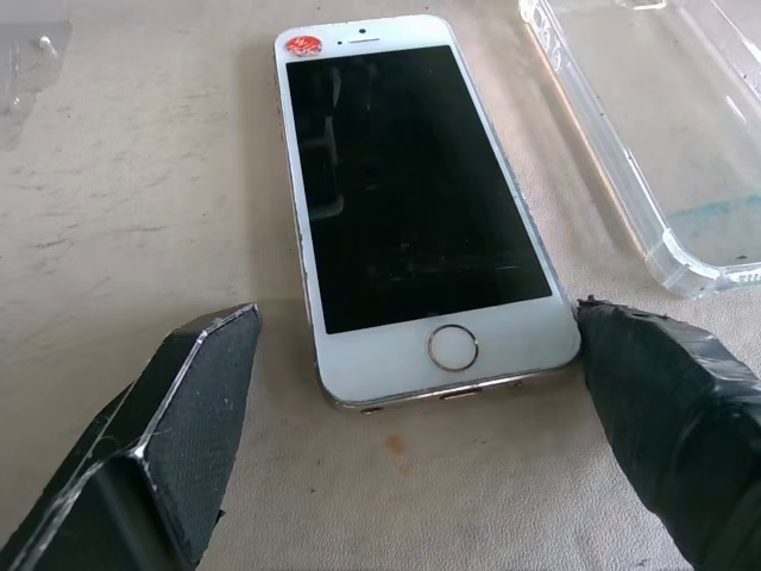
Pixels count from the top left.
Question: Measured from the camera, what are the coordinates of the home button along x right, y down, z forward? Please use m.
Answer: (0.016, 0.012, 0.095)

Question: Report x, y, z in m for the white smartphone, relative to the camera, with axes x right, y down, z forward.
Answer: (0.012, 0.001, 0.101)

